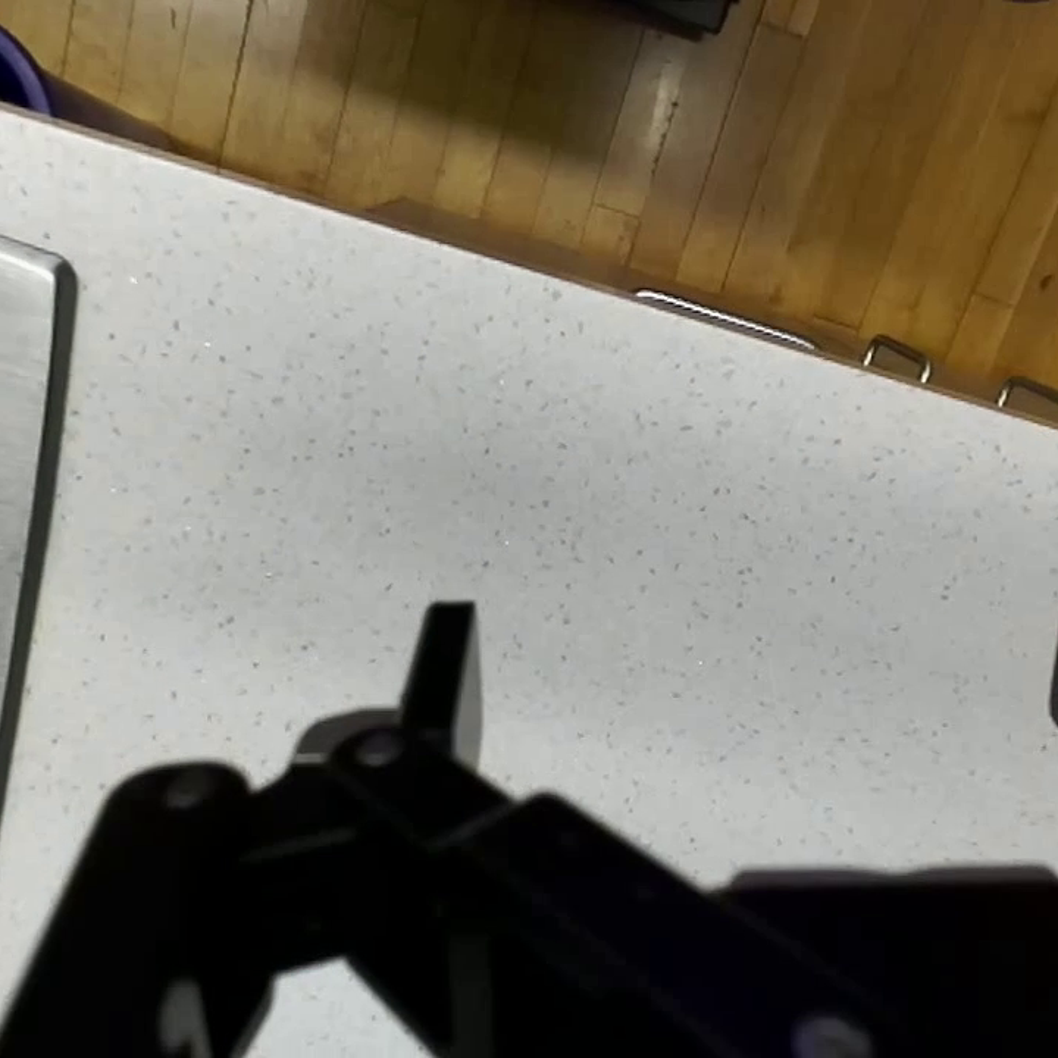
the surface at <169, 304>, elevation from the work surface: 0 millimeters
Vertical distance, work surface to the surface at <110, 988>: 335 millimeters
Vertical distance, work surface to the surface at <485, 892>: 327 millimeters
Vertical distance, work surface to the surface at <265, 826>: 307 millimeters
